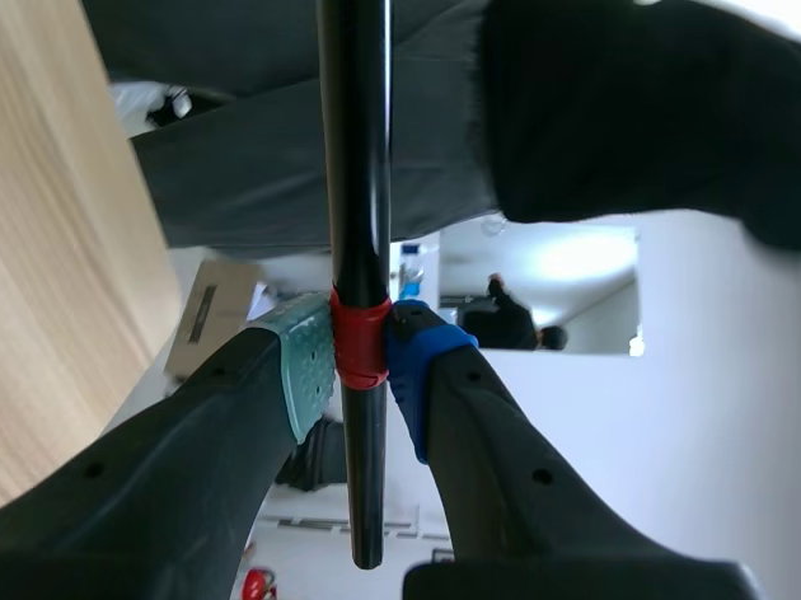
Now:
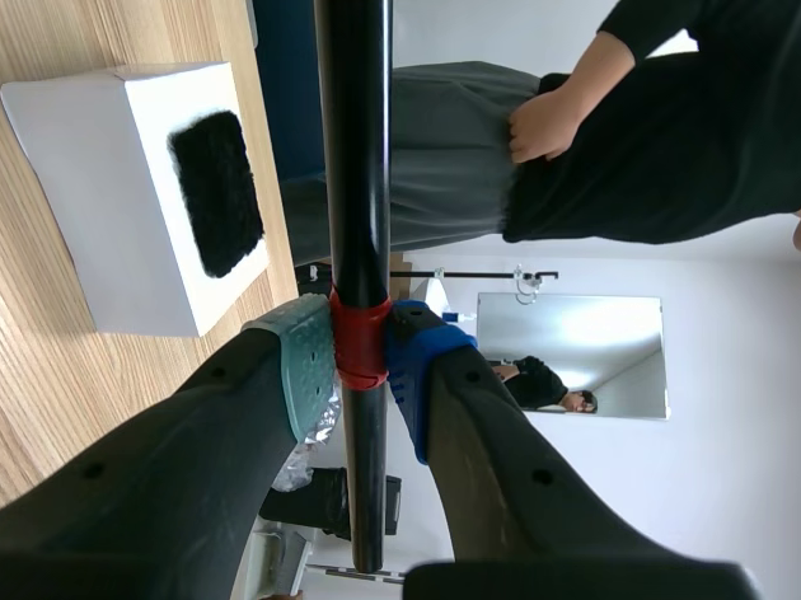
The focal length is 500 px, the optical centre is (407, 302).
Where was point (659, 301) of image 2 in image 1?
[635, 231]
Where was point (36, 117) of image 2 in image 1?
out of view
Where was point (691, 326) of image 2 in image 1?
[667, 256]
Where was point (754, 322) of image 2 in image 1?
[733, 252]
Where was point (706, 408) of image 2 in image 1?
[679, 343]
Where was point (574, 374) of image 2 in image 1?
[543, 309]
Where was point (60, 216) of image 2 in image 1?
out of view
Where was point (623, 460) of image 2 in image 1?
[593, 399]
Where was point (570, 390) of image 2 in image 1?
[539, 327]
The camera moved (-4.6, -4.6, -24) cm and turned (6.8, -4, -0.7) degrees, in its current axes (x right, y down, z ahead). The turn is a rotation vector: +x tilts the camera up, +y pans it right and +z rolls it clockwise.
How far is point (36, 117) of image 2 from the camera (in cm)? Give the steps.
Same point in image 1: out of view, so can't triangulate
Depth ≈ 26.3 cm
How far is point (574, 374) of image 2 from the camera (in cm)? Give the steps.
Same point in image 1: (543, 309)
Lens distortion: small
Corrected for the turn = (543, 309) rotated by (-6.8, 4, 0.7) degrees = (582, 372)
Shift in x = 582 − 574 = 8 px, too small to triangulate
Depth ≈ 259.6 cm
